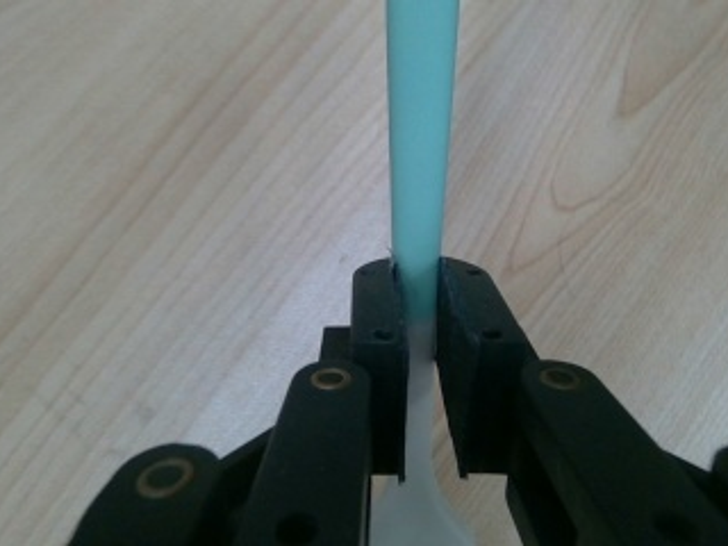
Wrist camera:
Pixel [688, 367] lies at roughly 16 cm from the camera.
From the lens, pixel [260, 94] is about 19 cm away.
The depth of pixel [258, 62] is 19 cm.
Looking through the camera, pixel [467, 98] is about 18 cm away.
